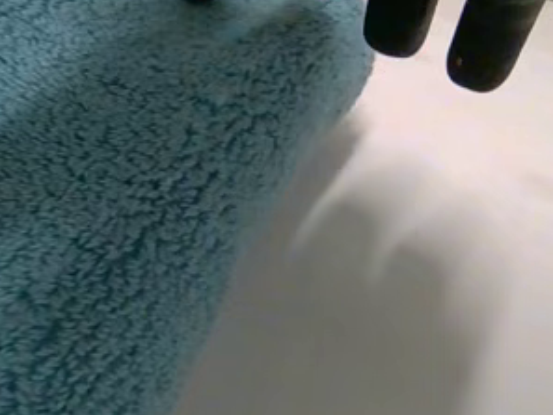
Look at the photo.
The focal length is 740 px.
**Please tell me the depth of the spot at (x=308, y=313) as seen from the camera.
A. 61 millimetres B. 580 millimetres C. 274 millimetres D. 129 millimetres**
C. 274 millimetres

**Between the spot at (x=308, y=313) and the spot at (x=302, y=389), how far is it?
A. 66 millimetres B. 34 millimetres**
B. 34 millimetres

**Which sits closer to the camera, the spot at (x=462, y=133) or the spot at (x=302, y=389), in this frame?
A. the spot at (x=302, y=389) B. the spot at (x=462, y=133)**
A. the spot at (x=302, y=389)

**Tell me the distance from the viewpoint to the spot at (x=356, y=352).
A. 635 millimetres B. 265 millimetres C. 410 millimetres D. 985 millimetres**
B. 265 millimetres

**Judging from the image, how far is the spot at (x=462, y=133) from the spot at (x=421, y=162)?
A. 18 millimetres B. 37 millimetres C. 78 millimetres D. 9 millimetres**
B. 37 millimetres

